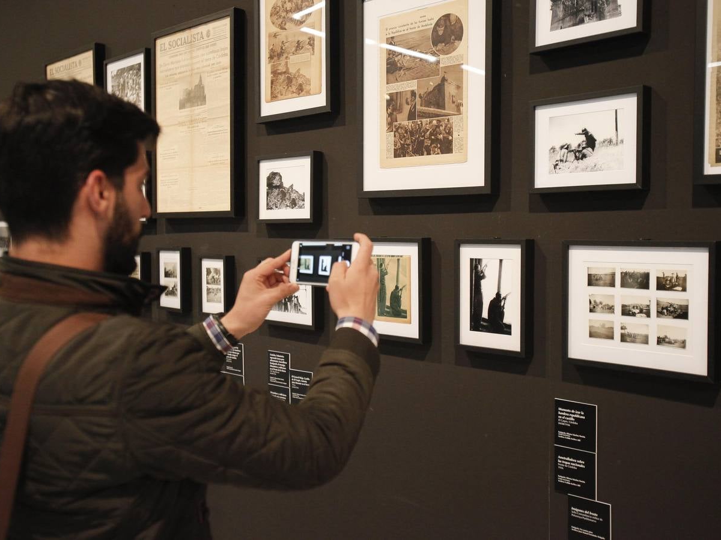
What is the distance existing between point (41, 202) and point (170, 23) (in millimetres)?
2141

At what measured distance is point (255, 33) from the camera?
2.54m

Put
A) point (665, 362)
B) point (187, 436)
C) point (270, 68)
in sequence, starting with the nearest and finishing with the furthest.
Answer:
point (187, 436)
point (665, 362)
point (270, 68)

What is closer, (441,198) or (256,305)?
(256,305)

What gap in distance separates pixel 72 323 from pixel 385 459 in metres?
1.48

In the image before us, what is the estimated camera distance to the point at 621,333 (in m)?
1.70

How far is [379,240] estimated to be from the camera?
2.18 m

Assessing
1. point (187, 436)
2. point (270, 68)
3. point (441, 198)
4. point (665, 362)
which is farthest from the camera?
point (270, 68)

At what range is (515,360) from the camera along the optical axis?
1923 mm

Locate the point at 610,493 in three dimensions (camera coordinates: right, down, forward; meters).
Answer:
(0.66, 0.59, 1.76)

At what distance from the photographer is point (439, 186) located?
2.02 metres

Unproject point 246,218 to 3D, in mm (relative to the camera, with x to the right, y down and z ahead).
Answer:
(-461, -209, 2663)

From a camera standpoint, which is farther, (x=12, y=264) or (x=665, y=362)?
(x=665, y=362)

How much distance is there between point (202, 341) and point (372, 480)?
955 millimetres

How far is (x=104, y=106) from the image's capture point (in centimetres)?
104

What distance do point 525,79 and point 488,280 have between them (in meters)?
0.58

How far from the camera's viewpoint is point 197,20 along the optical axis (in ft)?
8.93

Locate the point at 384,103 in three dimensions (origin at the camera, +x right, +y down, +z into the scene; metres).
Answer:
(0.08, -0.54, 2.15)

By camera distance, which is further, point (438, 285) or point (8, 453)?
point (438, 285)

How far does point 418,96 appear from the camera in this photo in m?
2.06

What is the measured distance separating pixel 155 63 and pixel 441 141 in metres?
1.58

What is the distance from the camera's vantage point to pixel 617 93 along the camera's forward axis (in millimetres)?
1671

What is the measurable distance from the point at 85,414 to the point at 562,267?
4.20 feet
